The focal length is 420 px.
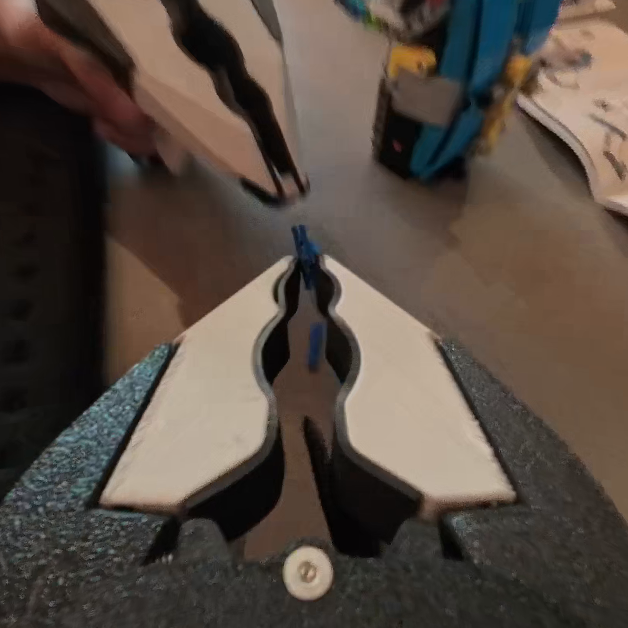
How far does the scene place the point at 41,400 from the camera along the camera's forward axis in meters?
0.175

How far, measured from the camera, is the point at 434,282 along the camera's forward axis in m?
0.231

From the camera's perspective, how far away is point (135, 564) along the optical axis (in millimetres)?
57

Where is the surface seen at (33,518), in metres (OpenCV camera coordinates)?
(-0.041, 0.029, 0.062)

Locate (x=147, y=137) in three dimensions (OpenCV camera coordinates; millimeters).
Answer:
(-92, -98, 230)

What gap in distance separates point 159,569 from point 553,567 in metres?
0.051

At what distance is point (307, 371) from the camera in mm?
204

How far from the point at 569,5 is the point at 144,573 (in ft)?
1.683

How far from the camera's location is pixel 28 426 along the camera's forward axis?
17.0 centimetres

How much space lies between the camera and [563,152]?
0.283 m

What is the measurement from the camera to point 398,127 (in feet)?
0.799

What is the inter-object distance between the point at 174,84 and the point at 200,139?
2.0 centimetres

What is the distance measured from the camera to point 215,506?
0.067 m

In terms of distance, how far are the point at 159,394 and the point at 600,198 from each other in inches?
11.21

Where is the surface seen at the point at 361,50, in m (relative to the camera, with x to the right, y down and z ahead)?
(0.038, -0.217, 0.340)

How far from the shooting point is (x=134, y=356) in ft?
0.679
